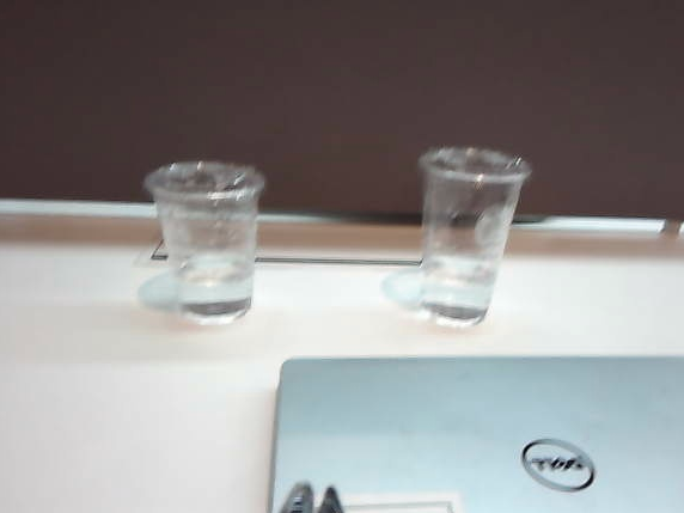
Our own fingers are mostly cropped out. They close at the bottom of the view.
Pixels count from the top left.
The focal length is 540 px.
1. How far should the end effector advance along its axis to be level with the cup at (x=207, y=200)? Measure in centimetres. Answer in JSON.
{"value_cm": 33.5}
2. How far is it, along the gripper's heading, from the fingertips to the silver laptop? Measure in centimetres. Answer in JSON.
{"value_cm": 16.5}
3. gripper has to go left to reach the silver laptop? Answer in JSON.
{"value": false}
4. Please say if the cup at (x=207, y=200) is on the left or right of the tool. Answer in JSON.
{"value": "left"}
